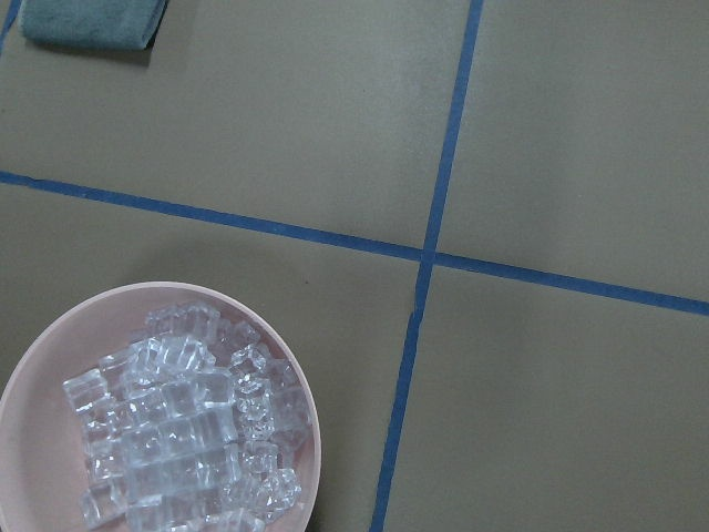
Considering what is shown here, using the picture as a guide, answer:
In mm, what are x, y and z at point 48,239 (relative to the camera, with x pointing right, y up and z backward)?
(-258, 20, -428)

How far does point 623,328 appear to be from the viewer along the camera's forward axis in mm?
386

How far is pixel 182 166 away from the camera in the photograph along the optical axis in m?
0.428

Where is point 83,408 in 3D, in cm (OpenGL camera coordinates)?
(-18.9, -10.0, -35.6)

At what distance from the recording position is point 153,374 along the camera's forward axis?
0.342m

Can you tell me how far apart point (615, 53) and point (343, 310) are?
0.990 feet

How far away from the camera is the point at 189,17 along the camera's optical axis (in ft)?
1.462

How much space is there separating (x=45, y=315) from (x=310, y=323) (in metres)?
0.219

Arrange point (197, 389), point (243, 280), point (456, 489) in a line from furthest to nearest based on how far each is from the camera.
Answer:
point (243, 280) → point (456, 489) → point (197, 389)

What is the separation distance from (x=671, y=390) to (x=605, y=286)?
89mm

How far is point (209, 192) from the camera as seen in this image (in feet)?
1.388

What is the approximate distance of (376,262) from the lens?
0.406m

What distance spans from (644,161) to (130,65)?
433 mm

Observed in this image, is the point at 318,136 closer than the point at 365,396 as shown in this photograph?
No

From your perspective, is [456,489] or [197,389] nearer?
[197,389]

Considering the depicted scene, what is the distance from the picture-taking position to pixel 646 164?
1.313 ft

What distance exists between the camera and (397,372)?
39.4 centimetres

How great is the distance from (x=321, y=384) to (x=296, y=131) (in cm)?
20.6

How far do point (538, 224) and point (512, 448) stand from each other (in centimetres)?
17.1

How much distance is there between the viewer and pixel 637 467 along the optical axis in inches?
14.69

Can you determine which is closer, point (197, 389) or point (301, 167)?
point (197, 389)

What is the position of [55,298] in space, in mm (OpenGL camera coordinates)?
(-247, -28, -421)

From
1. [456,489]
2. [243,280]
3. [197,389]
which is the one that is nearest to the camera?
[197,389]
